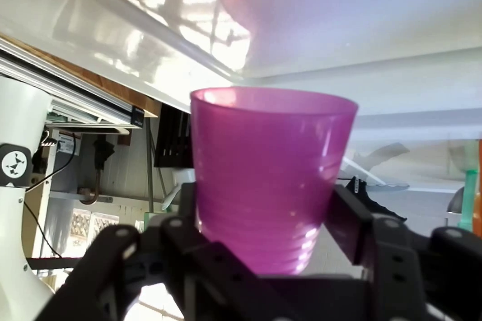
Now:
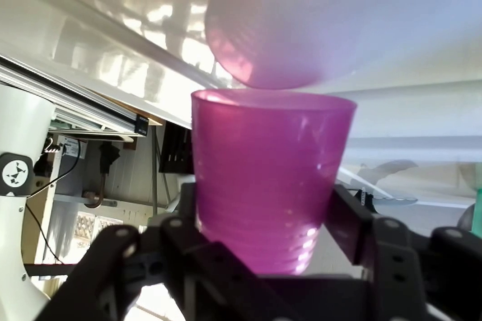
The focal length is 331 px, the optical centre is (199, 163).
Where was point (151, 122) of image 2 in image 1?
[146, 114]
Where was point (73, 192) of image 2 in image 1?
[69, 189]
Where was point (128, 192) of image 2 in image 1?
[123, 188]
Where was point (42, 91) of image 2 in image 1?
[39, 82]
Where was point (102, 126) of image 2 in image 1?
[98, 118]
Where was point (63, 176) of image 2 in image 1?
[58, 171]
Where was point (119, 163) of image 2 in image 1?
[114, 159]
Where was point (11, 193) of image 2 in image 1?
[10, 183]
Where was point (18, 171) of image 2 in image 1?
[17, 162]
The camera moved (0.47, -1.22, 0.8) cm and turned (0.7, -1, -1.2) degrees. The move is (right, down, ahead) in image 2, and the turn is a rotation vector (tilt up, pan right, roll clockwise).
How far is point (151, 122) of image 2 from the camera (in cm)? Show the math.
In image 1: (146, 114)
Lens distortion: small
Corrected for the turn = (146, 114) rotated by (-0.7, 1, 1.2) degrees = (153, 117)
Disparity in y = 117 - 122 = -5 px, too small to triangulate
Depth by eye: about 72.3 cm
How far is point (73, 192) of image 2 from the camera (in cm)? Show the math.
In image 1: (69, 189)
Lens distortion: small
Corrected for the turn = (69, 189) rotated by (-0.7, 1, 1.2) degrees = (75, 190)
Disparity in x = 75 - 73 = 2 px, too small to triangulate
Depth by eye: about 205.2 cm
